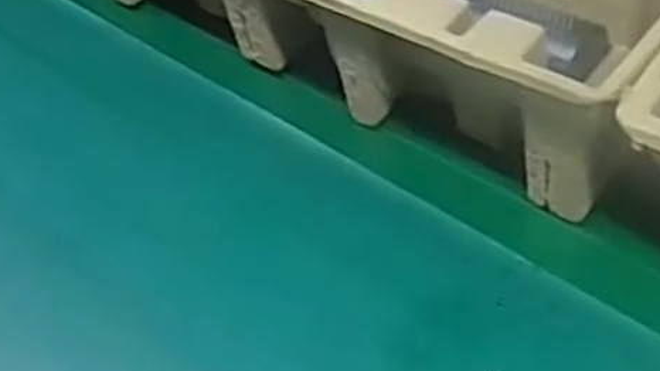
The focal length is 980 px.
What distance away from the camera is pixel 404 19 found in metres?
0.497

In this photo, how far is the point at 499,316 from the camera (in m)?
0.489

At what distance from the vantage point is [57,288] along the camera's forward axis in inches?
20.12

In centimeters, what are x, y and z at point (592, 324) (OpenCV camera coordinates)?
(12.8, 6.8, 47.7)

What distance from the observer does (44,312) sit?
0.503 metres

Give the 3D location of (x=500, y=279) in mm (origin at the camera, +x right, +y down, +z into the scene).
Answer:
(88, 48, 503)

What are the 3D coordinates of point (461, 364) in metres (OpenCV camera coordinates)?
(0.063, 0.086, 0.472)

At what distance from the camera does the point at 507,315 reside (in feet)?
1.603

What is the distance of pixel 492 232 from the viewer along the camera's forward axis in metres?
0.526

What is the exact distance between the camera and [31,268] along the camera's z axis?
20.57 inches

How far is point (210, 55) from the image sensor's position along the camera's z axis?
0.641m

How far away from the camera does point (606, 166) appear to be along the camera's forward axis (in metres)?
0.513
